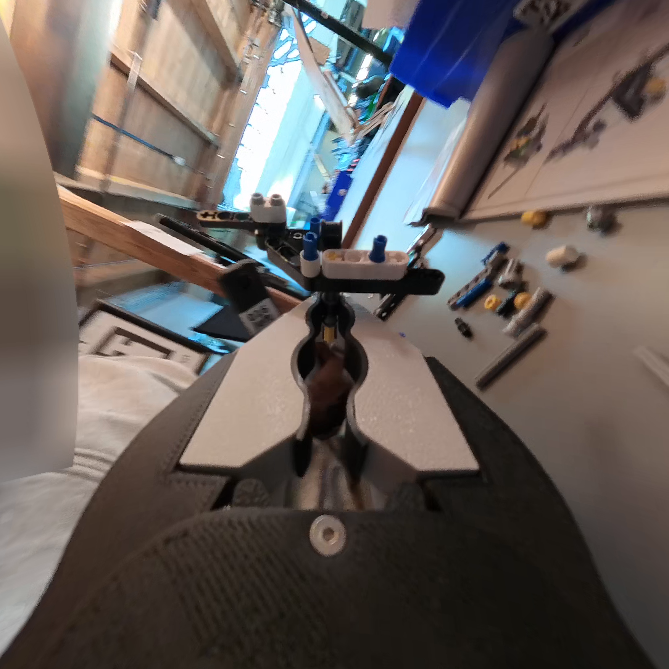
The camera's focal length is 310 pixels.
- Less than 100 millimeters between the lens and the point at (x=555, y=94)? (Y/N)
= N.
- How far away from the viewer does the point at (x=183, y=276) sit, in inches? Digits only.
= 78.4
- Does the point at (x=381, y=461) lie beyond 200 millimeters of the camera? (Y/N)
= N.
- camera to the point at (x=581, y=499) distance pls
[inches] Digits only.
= 3.6
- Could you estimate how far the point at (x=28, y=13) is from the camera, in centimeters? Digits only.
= 164.3
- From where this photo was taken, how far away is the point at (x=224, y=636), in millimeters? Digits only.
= 42
